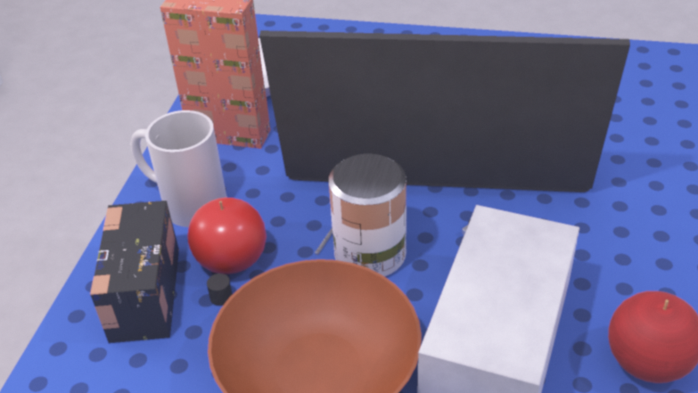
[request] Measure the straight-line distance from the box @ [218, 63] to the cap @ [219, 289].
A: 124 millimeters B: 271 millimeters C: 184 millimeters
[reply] B
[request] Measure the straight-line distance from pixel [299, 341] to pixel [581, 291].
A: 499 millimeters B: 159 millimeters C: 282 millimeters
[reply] C
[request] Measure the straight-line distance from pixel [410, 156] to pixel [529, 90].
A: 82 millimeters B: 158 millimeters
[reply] B
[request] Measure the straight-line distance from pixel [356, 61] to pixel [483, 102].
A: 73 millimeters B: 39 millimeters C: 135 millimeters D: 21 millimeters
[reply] C
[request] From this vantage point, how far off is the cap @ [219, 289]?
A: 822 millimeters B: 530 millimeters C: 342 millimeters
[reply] A
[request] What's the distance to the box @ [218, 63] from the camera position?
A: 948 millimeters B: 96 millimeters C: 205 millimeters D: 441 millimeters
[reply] A
